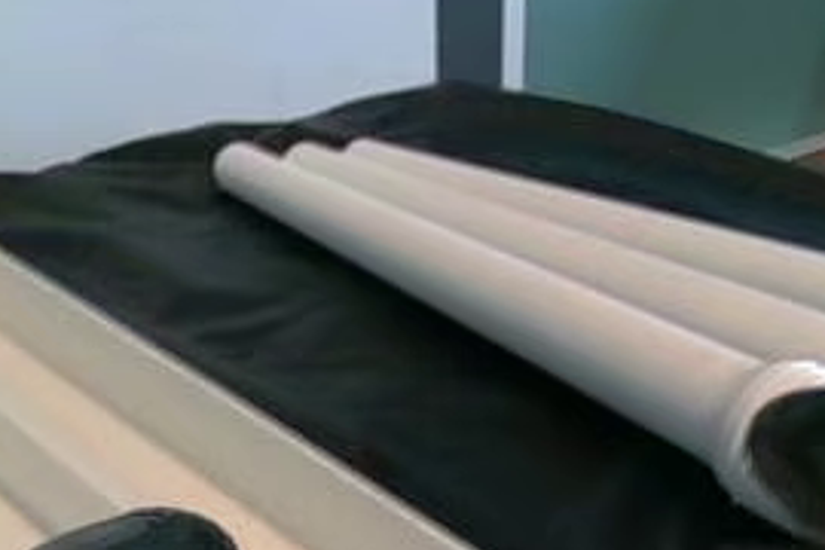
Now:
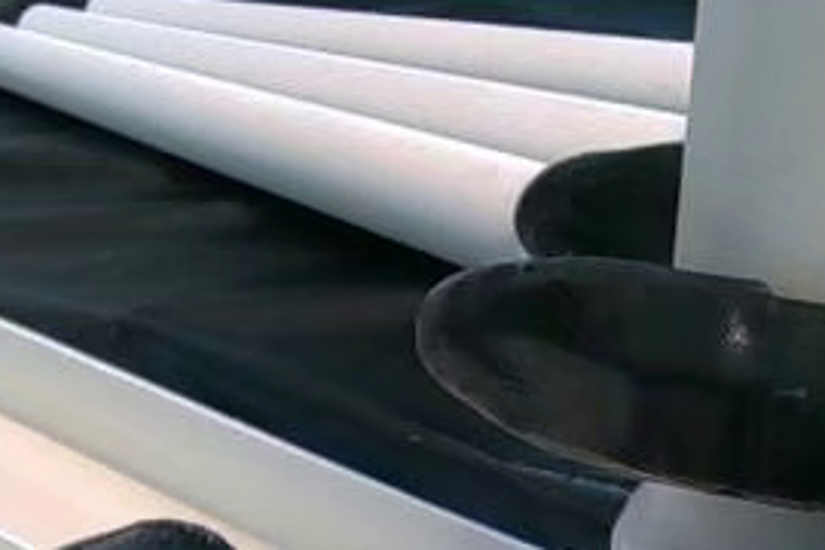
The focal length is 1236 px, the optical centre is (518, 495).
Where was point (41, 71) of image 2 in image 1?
[300, 202]
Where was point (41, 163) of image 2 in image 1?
[284, 281]
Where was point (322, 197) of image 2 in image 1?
[540, 357]
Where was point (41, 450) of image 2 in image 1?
[265, 536]
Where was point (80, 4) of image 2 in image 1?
[340, 148]
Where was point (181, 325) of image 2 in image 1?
[399, 449]
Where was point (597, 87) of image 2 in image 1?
[802, 294]
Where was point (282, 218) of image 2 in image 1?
[497, 369]
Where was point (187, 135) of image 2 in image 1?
[424, 281]
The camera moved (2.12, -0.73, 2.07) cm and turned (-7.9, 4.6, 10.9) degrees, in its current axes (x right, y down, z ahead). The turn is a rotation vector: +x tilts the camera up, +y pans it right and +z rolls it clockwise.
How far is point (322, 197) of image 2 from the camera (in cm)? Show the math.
Match in image 1: (540, 357)
Lens distortion: small
Without the rotation = (540, 357) rotated by (7.9, -4.6, -10.9) degrees = (397, 189)
Shift in x = 397 - 322 = 75 px
Pixels from centre = 397 - 518 = -121 px
Depth = (focal length × move right - pixels from centre × move ahead) / shift = (1236 × 2.12 - (-121) × 2.07) / 75 = (2620.32 - (-250.47)) / 75 = 2870.79 / 75 = 38.3 cm
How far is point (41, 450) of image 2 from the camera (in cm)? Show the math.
Match in image 1: (265, 536)
Lens distortion: small
Without the rotation = (265, 536) rotated by (7.9, -4.6, -10.9) degrees = (156, 423)
Shift in x = 156 - 41 = 115 px
Pixels from centre = 156 - 518 = -362 px
Depth = (focal length × move right - pixels from centre × move ahead) / shift = (1236 × 2.12 - (-362) × 2.07) / 115 = (2620.32 - (-749.34)) / 115 = 3369.66 / 115 = 29.3 cm
